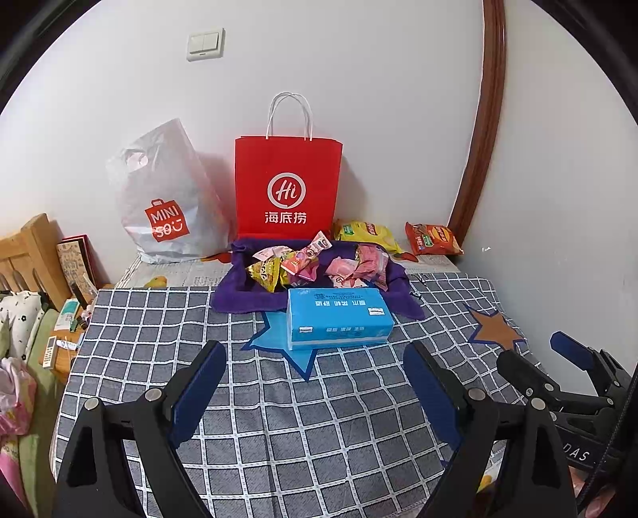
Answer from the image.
<question>At what distance from the camera does point (329,379) appear? No need to be exact.</question>
<answer>~323 mm</answer>
<question>Tell me how far into the scene point (209,192) sits, measured from the camera. No need to be exact.</question>
<answer>~485 mm</answer>
<question>Give the depth of point (433,401) relative to the camera. No need to be exact.</question>
<answer>~77 mm</answer>
<question>Please compare point (382,261) and point (406,215) and say which is nearer to the camera.</question>
<answer>Point (382,261)</answer>
